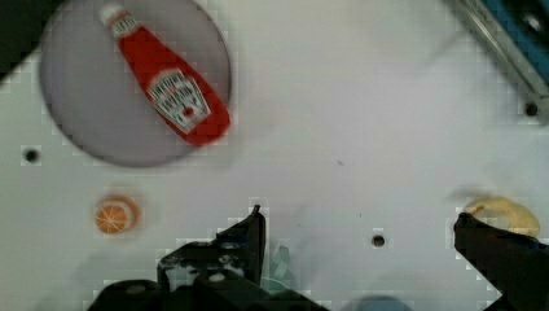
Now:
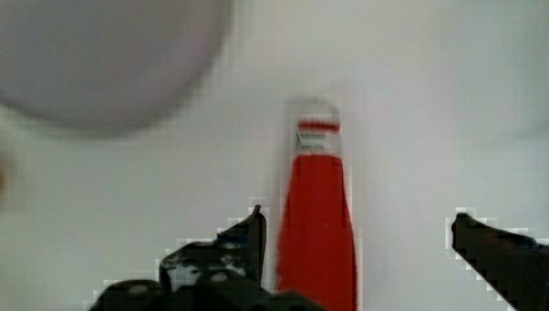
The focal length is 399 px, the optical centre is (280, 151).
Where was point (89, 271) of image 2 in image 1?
hidden
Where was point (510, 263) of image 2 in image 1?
on the gripper
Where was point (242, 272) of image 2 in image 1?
on the gripper
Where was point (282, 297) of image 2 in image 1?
on the gripper
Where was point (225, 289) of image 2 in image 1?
on the gripper
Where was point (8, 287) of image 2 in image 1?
out of view
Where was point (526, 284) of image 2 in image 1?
on the gripper
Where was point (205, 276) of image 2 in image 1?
on the gripper
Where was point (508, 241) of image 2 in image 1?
on the gripper
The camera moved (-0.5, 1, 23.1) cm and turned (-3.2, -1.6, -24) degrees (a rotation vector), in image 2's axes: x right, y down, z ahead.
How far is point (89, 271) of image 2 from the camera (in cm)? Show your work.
In image 1: hidden, so can't triangulate
Depth: about 30.6 cm
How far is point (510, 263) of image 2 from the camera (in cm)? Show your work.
In image 1: it moves with the camera, so can't triangulate
Depth: about 13.4 cm
